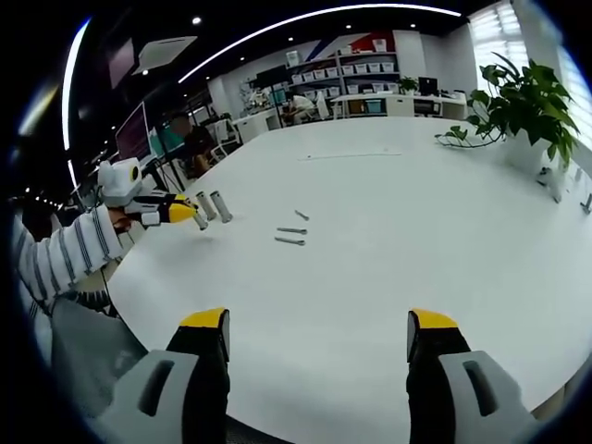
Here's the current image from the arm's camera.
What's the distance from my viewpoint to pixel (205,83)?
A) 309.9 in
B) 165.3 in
B

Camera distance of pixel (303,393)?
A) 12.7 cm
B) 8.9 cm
A

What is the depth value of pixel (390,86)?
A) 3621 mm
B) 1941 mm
A

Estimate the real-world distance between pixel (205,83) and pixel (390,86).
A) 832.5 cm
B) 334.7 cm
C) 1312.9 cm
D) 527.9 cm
D

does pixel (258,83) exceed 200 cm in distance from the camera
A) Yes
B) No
A

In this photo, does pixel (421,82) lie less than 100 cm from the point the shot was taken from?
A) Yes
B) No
B

